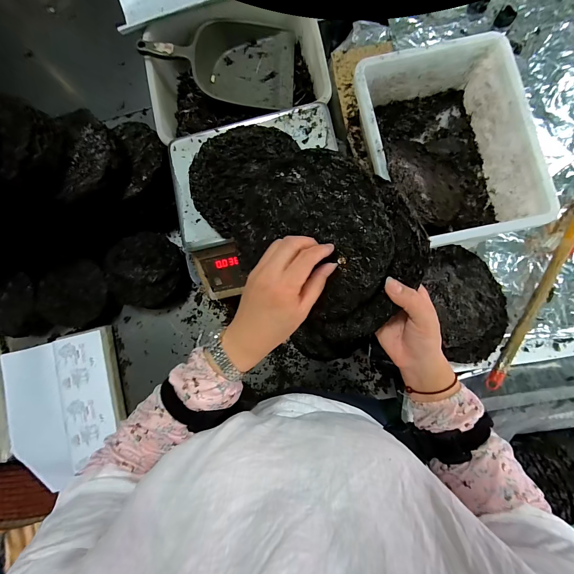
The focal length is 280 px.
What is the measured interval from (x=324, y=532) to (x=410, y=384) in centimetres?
21.1

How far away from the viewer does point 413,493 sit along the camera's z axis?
217mm

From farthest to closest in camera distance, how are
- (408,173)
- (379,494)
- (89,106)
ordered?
(89,106), (408,173), (379,494)

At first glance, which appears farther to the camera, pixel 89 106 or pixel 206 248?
pixel 89 106

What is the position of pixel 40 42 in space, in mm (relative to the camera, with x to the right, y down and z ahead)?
(-940, -932, 1062)

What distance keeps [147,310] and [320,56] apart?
0.788m

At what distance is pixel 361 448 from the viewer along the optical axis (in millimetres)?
252

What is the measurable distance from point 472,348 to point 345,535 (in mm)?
483

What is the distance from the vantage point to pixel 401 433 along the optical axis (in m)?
0.344

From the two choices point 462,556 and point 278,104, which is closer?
point 462,556

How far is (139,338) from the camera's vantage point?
84.0cm

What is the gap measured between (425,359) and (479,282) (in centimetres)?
32.8

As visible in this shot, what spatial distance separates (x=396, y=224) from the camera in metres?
0.298

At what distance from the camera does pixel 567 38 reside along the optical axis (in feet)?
1.956

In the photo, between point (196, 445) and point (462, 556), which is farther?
point (196, 445)

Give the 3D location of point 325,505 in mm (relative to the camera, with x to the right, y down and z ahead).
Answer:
(29, 163, 208)

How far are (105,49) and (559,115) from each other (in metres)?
1.566

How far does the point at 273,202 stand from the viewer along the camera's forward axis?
344 millimetres

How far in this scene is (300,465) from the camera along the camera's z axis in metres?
0.245

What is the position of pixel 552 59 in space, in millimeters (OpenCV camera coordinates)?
(574, -493, 603)

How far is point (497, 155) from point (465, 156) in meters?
0.057

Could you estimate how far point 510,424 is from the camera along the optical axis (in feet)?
1.830

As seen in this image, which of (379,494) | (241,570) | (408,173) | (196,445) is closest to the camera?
(241,570)
